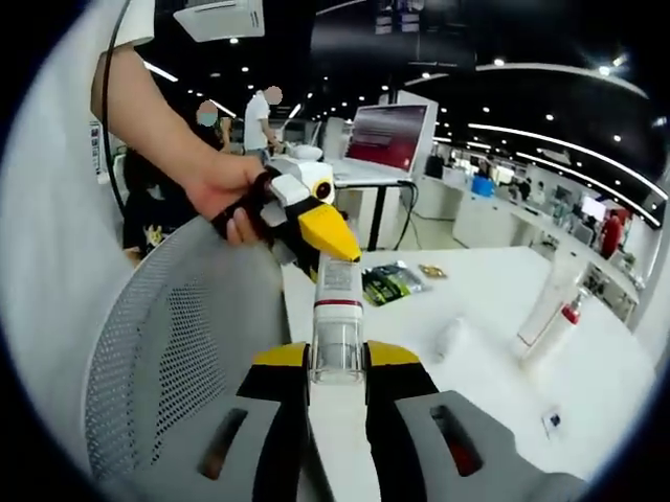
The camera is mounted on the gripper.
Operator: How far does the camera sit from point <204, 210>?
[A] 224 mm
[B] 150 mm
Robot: A
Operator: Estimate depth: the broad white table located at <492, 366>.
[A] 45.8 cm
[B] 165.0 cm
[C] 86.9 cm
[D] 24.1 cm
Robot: D
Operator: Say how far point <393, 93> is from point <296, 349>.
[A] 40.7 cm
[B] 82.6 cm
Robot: B
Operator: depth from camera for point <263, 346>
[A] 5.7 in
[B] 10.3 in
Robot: B
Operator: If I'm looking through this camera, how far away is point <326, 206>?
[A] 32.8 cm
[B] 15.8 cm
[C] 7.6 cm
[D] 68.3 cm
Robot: B
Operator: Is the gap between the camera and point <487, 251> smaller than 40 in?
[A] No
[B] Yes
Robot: B
